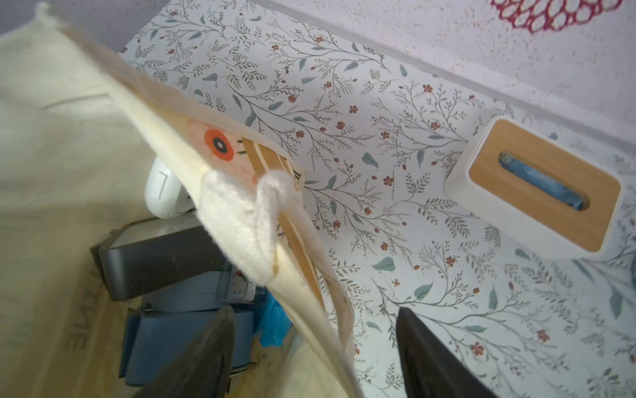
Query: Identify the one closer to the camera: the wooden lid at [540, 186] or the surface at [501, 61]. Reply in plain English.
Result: Checking the wooden lid at [540, 186] against the surface at [501, 61], the one with less depth is the wooden lid at [540, 186].
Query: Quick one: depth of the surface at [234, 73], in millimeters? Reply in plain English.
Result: In camera coordinates, the surface at [234, 73] has a depth of 452 millimeters.
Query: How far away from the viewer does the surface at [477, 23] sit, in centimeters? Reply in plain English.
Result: The estimated depth of the surface at [477, 23] from the camera is 37 centimeters.
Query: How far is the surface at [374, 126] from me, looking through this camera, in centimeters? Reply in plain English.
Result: Along the camera's viewing axis, the surface at [374, 126] is 40 centimeters out.
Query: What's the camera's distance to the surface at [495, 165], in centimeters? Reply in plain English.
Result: Along the camera's viewing axis, the surface at [495, 165] is 31 centimeters out.
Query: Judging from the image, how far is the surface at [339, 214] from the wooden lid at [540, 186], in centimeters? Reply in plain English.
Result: distance from the surface at [339, 214] to the wooden lid at [540, 186] is roughly 28 centimeters
